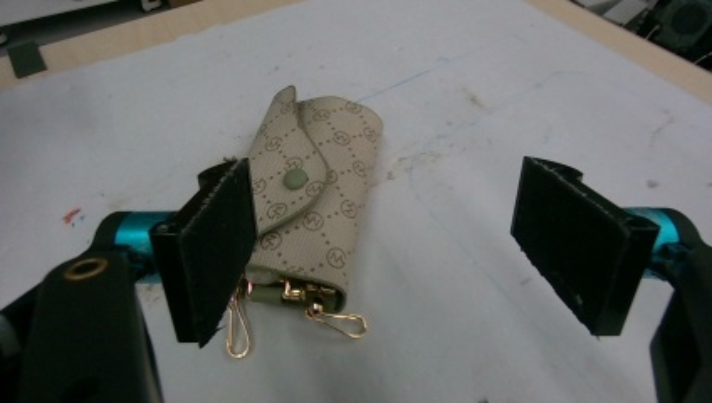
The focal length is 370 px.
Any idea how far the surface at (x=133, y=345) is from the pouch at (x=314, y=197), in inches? about 4.1 inches
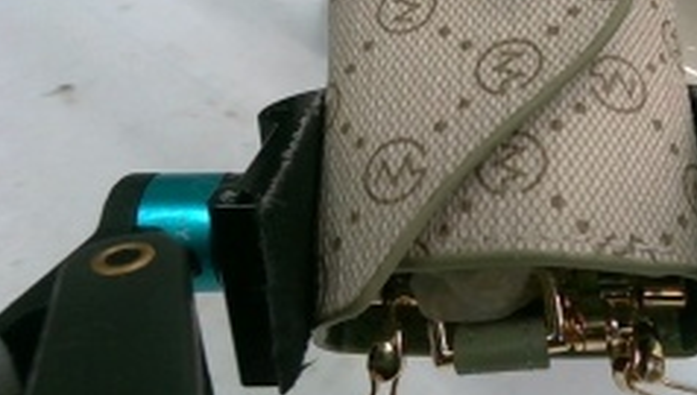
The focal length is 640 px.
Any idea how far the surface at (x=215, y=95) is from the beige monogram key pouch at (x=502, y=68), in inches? about 9.0 inches
